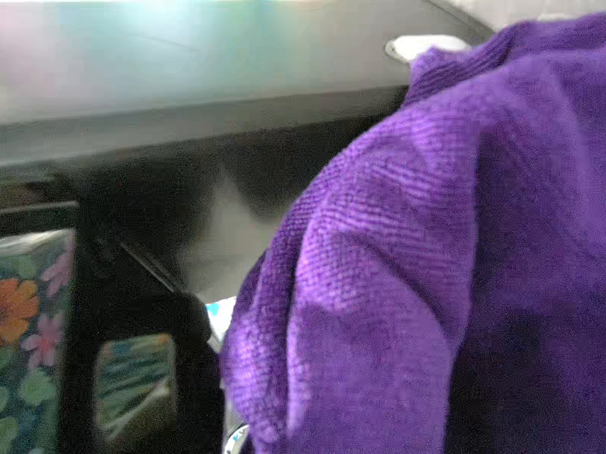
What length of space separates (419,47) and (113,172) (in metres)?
0.09

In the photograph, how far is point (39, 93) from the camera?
6.6 cm

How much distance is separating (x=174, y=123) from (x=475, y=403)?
0.10 m

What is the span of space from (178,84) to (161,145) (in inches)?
0.67

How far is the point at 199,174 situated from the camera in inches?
2.86

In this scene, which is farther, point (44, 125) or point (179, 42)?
point (179, 42)

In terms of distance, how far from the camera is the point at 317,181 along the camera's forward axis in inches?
2.43

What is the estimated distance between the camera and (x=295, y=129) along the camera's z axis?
6.7 cm

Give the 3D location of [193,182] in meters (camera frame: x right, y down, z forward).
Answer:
(-0.029, -0.012, 0.074)

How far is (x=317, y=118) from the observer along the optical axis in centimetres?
6.6

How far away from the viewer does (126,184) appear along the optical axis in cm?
7.0

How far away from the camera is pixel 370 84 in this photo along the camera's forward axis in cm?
6.5

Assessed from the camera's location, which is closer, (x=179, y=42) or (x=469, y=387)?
(x=469, y=387)

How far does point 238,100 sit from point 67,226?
1.81 inches

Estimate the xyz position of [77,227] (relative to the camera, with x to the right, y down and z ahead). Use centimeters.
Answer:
(-5.0, 0.0, 6.4)

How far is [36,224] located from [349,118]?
0.07 meters

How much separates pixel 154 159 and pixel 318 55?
0.05 m

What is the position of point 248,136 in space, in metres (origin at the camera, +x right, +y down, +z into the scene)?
(-0.013, -0.022, 0.066)

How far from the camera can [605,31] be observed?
52 millimetres

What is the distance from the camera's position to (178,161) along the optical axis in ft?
0.22

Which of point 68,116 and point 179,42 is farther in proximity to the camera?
point 179,42
